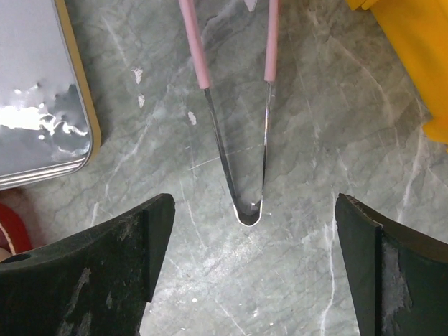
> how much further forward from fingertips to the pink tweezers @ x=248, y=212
2.3 cm
